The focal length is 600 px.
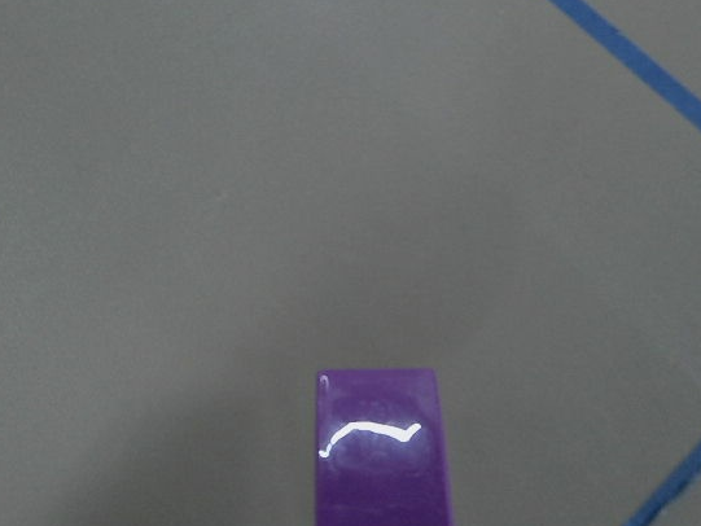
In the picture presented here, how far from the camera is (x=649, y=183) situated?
24.7 centimetres

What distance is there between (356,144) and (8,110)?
5.81 inches

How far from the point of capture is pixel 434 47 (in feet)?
0.85

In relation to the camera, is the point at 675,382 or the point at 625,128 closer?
the point at 675,382

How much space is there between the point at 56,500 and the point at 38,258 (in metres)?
0.09

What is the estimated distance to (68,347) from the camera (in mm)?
226

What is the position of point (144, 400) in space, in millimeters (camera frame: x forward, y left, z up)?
(221, 76, -51)

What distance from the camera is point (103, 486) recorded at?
0.705 feet

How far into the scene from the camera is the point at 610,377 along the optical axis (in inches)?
8.97

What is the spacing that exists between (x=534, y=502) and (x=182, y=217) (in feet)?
0.56

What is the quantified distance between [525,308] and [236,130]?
13.7cm

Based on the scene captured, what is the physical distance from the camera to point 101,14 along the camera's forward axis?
0.856ft

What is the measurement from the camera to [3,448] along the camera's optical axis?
0.713 ft

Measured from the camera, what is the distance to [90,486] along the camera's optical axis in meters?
0.21

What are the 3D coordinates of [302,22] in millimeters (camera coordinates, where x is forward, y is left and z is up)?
(262, 21, 105)

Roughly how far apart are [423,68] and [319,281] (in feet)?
0.34

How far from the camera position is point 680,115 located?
254 millimetres

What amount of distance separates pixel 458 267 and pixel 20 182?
18.0 cm

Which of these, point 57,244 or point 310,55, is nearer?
point 57,244

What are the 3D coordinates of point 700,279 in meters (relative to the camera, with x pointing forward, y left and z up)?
(0.238, -0.137, -0.006)

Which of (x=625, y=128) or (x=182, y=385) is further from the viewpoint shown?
(x=625, y=128)
